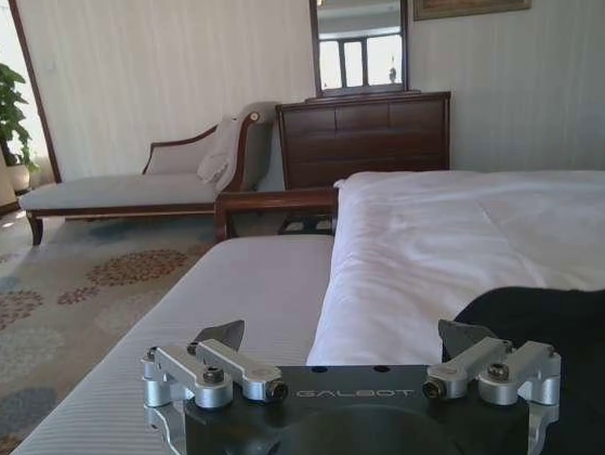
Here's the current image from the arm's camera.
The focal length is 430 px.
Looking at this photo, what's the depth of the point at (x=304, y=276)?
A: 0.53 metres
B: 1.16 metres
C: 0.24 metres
B
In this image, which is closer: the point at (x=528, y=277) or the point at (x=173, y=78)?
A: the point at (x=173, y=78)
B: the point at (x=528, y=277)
B
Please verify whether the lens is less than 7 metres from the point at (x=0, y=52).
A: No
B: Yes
B
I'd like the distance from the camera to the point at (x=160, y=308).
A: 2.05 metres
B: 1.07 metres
B
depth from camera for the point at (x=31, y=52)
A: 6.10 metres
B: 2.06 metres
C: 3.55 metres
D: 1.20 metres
C
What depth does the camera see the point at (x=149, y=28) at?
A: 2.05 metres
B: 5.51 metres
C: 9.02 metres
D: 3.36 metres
D
